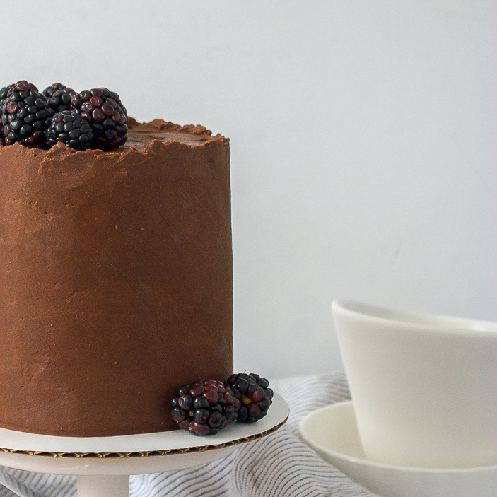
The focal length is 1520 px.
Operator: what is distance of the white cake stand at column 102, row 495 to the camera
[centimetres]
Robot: ~64.3 centimetres.
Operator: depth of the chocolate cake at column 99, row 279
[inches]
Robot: ~23.5 inches.
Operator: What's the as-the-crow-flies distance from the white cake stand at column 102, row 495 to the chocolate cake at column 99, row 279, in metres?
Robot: ~0.103 metres.
